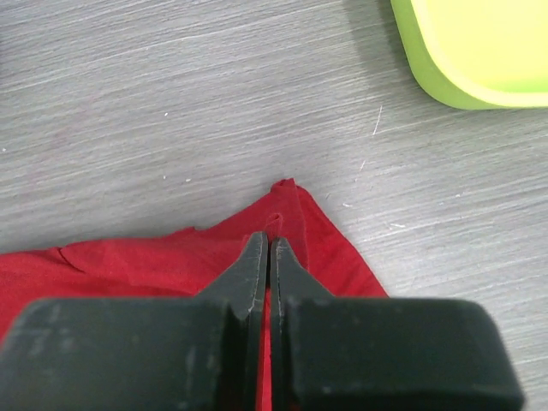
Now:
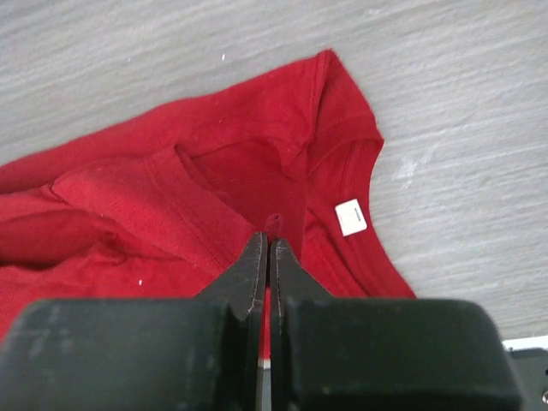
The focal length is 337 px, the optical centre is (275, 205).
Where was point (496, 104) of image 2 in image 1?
[511, 315]
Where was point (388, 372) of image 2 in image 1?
on the gripper
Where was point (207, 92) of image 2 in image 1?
hidden
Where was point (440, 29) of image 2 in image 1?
[459, 246]
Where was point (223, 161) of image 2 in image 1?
hidden
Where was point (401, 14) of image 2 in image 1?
[424, 230]
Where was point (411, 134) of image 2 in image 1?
hidden
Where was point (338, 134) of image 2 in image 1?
hidden
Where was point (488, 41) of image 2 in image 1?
[500, 259]
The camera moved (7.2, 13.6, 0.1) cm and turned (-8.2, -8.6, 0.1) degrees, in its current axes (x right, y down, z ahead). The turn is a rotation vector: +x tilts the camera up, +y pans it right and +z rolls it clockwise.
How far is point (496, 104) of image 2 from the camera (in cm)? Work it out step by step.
Match in image 1: (511, 315)
Lens distortion: small
Without the rotation = (511, 315) rotated by (8.2, 8.6, -0.1) degrees = (585, 274)
Parallax in y = 274 - 104 = 170 px
Pixels from centre = 274 - 205 = 69 px
Depth = (focal length * move down - pixels from centre * move ahead) / parallax = (337 * 13.6 - 69 * 0.1) / 170 = (4583.2 - 6.9) / 170 = 4576.3 / 170 = 26.9 cm
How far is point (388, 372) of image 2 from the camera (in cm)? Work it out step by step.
Match in image 1: it moves with the camera, so can't triangulate
Estimated depth: about 3.0 cm
